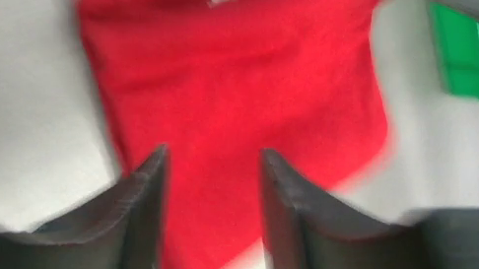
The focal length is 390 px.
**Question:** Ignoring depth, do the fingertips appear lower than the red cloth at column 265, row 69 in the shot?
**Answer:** yes

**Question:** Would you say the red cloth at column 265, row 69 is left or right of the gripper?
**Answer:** right

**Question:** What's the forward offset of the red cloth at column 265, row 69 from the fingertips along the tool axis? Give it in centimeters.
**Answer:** 13.0

